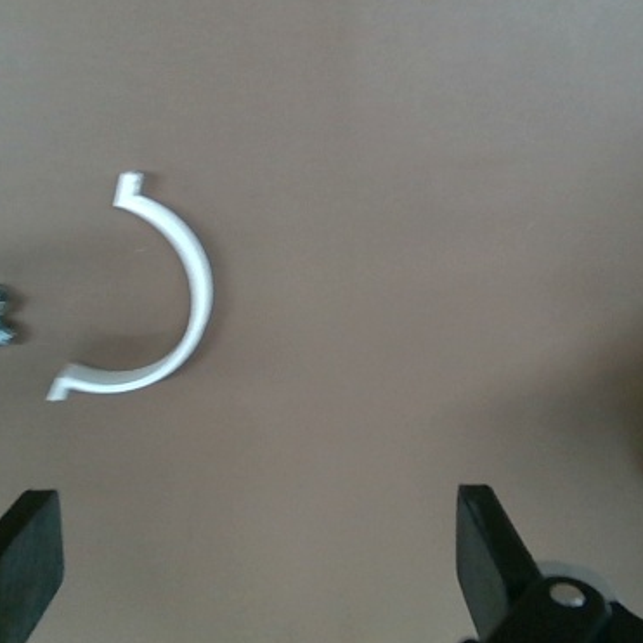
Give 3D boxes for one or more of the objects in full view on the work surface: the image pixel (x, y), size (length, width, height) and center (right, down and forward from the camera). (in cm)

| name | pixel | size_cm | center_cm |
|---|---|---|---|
| white curved plastic part | [172, 227] | [19.5, 9.9, 1.7] | [-14.0, -1.3, 53.6] |

